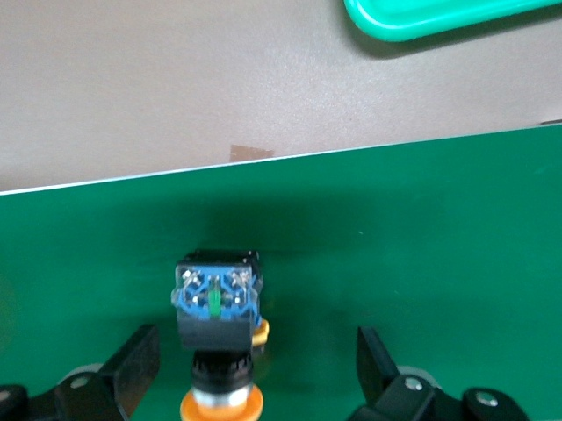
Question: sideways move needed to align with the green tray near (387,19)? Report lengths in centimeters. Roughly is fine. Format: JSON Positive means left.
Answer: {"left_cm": -7}

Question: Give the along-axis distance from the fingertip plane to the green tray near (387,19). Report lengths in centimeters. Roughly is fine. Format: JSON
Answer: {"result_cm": 5}

